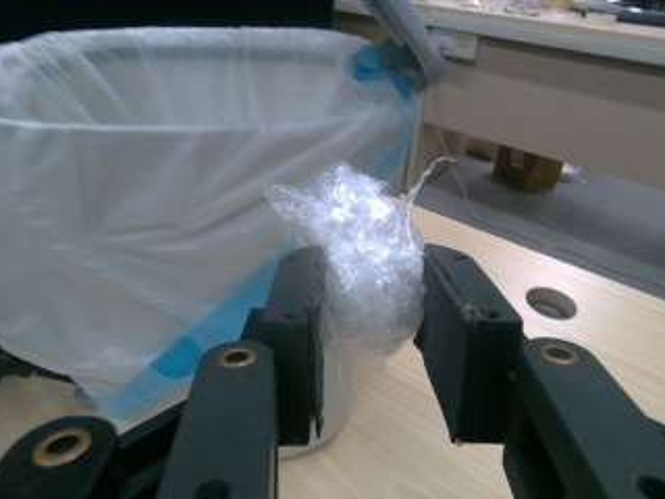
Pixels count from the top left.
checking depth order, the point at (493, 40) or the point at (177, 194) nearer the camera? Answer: That's the point at (177, 194).
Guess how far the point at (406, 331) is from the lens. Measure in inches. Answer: Around 3.8 inches.
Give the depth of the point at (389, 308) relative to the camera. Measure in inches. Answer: Approximately 3.7 inches.
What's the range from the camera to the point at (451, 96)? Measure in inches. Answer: About 62.0 inches from the camera.
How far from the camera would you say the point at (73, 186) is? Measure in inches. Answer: 6.6 inches.
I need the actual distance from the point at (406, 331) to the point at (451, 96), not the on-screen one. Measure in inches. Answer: It's about 64.0 inches.
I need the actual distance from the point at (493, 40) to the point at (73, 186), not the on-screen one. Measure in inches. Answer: I'd say 59.8 inches.
